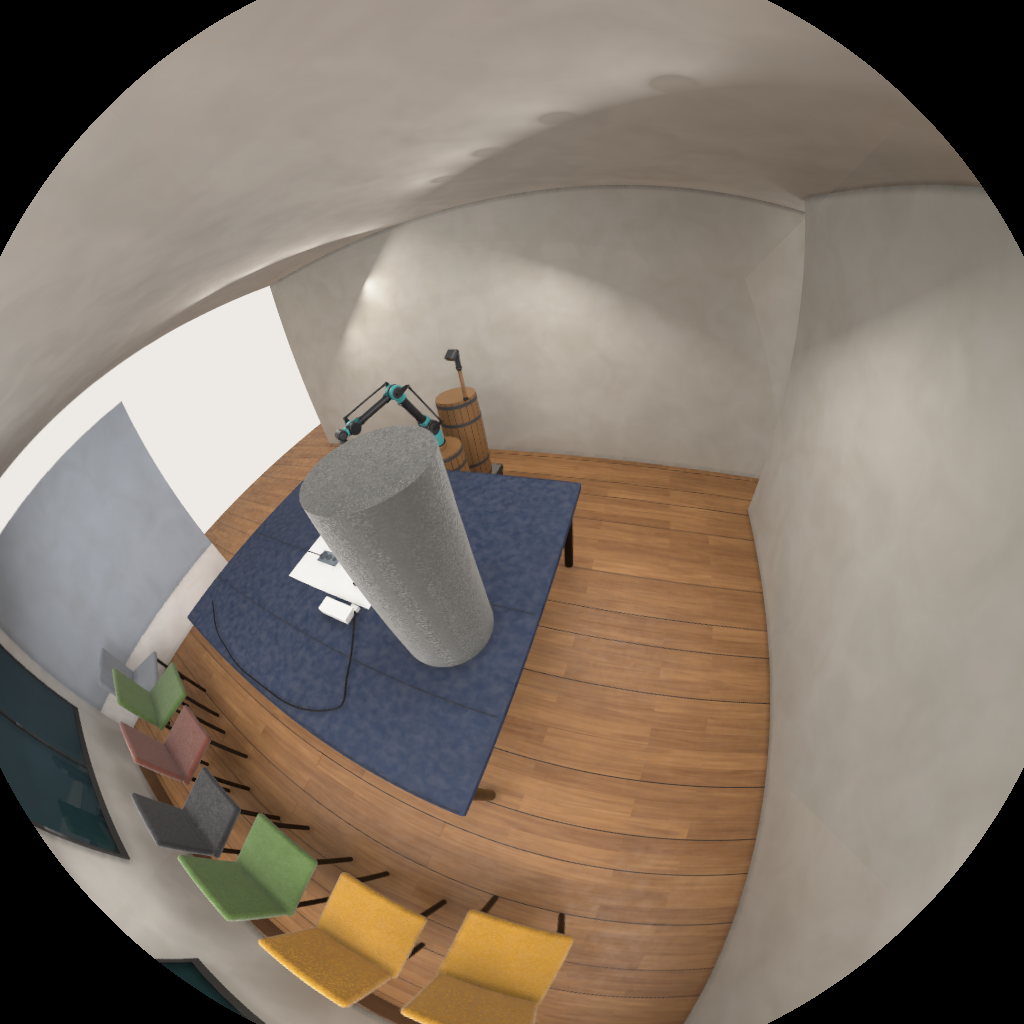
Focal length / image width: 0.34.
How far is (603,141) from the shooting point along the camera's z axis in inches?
33.94

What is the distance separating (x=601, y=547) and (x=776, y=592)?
4.678ft

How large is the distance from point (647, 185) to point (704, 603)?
3.214m

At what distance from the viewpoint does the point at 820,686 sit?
3.455ft

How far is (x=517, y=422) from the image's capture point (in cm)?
364.6

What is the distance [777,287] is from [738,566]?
92.24 inches

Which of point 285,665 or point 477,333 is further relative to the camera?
point 477,333

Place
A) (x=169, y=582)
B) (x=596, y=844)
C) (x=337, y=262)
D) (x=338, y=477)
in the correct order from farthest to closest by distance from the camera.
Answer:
1. (x=337, y=262)
2. (x=169, y=582)
3. (x=596, y=844)
4. (x=338, y=477)

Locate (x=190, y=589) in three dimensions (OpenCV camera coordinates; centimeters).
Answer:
(-345.4, 83.2, 249.5)

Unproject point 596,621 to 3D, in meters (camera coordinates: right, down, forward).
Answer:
(0.576, 0.746, 2.224)

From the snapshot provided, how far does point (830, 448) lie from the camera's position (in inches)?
51.84

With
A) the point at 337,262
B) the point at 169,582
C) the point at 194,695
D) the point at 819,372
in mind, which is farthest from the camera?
the point at 337,262

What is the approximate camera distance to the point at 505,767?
1582 mm

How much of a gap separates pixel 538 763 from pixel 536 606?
0.983 m

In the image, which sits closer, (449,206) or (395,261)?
(449,206)

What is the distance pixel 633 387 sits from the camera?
293.5 centimetres

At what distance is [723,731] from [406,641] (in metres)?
1.860

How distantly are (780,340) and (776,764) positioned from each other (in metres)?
3.128

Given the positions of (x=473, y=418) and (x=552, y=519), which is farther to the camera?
(x=473, y=418)

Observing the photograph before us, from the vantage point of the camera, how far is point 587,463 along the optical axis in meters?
3.557

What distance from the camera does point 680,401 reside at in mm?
2847

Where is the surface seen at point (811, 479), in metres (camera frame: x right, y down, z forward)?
(1.832, -0.199, 1.544)

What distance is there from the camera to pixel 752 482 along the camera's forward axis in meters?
2.988
